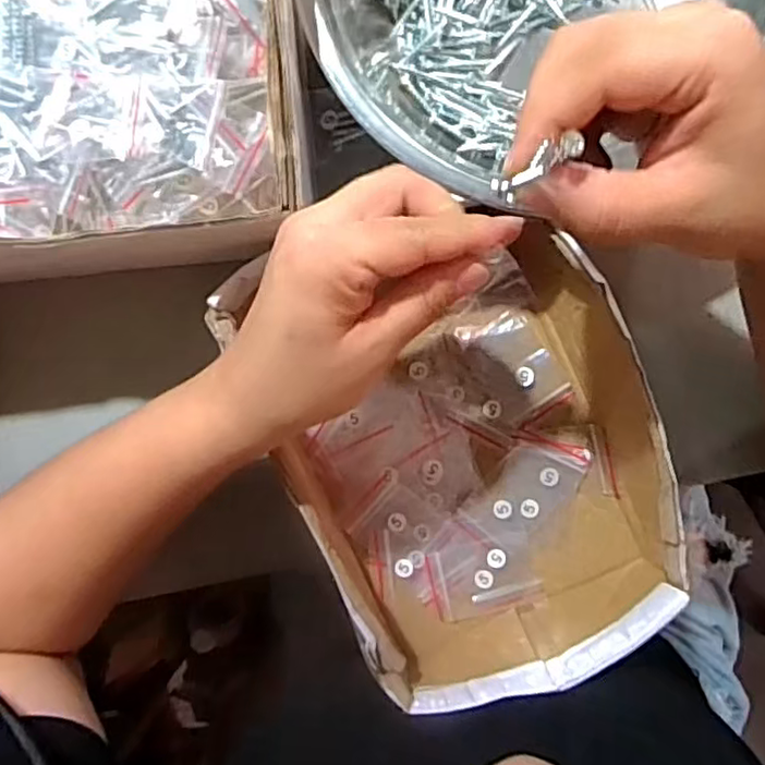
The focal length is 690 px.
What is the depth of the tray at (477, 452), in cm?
35.4
